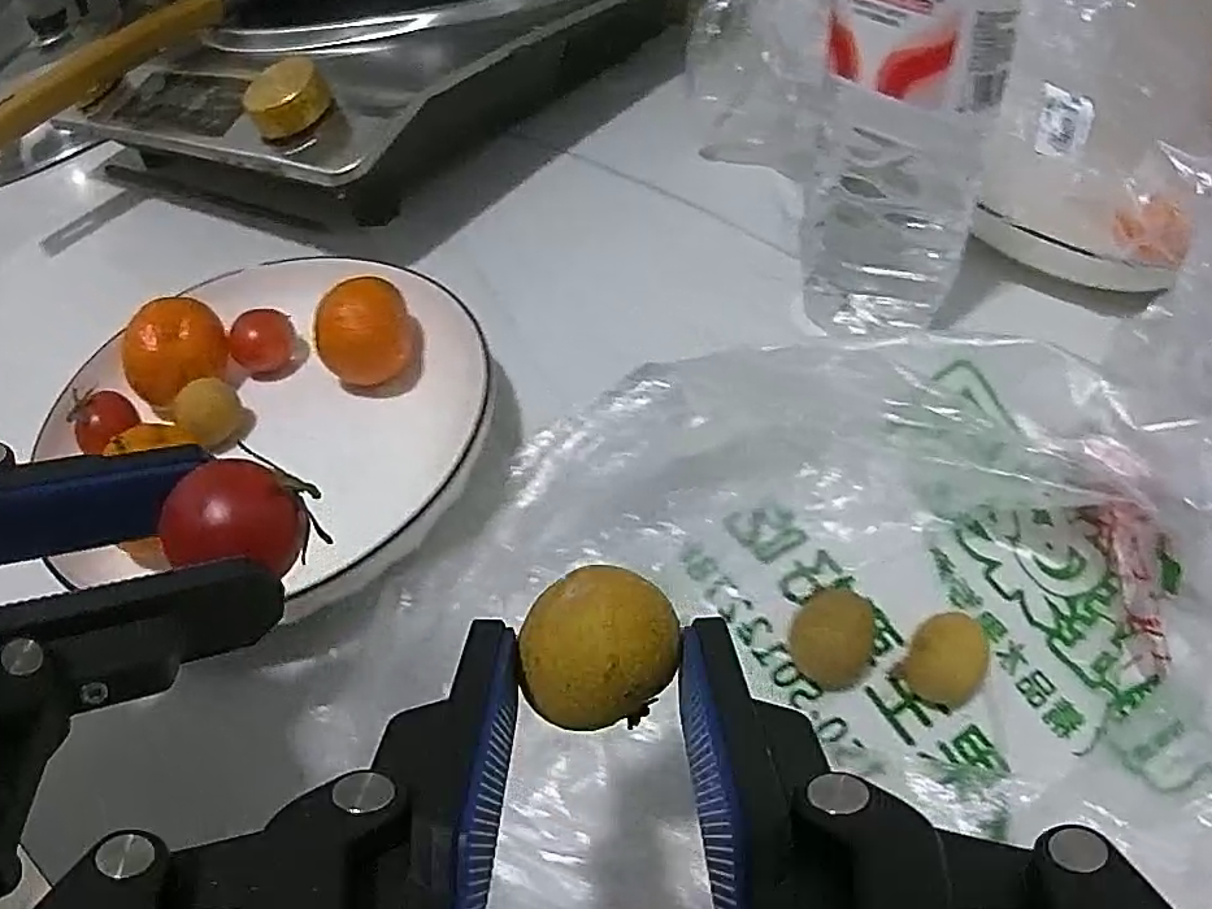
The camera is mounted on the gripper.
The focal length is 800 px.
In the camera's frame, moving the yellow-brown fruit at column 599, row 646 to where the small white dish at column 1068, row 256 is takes 0.22 m to the right, 0.11 m up and 0.21 m forward.
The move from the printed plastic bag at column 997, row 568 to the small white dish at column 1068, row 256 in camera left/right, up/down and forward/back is 0.09 m to the right, 0.13 m up and 0.08 m forward.
